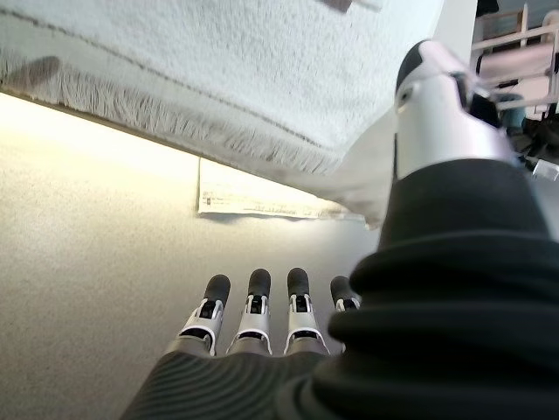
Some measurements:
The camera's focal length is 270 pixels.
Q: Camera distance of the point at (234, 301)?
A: The depth is 64.6 cm.
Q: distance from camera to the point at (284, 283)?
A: I'd estimate 75.9 cm.
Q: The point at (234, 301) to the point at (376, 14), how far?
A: Somewhere around 59.4 cm.
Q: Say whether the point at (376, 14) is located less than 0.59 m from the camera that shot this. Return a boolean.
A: True
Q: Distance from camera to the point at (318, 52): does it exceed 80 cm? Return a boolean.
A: False
